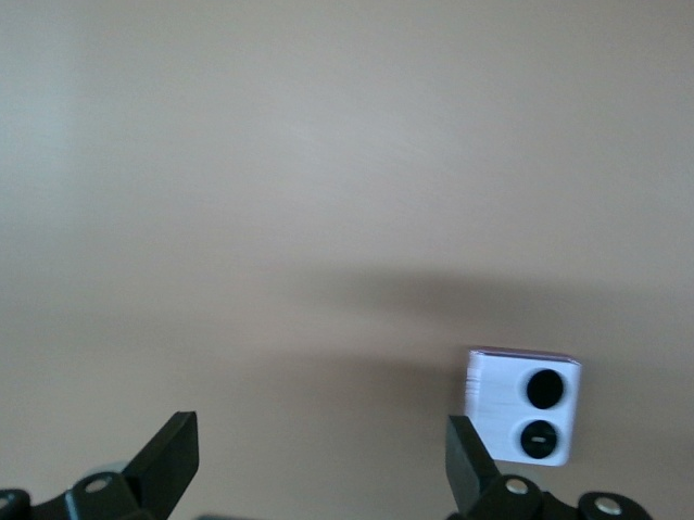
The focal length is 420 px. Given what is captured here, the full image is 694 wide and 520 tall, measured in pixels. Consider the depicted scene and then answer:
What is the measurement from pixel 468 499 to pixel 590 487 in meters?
0.280

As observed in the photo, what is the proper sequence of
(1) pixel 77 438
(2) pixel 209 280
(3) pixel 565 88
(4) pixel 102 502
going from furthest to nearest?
(1) pixel 77 438, (2) pixel 209 280, (3) pixel 565 88, (4) pixel 102 502

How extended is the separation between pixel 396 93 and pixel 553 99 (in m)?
0.110

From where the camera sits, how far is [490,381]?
12.12 inches

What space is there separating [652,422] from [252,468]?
1.050ft

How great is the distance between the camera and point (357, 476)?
347mm

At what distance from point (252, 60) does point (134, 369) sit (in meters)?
0.276

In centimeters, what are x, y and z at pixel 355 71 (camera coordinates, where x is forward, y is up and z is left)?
(30.9, 13.8, -0.6)

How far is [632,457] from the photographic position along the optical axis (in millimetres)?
315

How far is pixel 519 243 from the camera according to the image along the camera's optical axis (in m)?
0.308

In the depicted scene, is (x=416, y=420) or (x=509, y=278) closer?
(x=509, y=278)

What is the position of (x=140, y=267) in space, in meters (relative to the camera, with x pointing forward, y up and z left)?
(0.353, -0.006, 0.173)

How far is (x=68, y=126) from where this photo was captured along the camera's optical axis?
34.6 cm

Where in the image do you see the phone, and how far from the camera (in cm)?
(525,407), 30.7 cm

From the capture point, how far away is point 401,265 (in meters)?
0.322

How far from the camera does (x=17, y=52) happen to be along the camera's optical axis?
34.4cm

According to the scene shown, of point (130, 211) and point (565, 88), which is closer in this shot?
point (565, 88)

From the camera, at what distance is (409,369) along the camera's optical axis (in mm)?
331
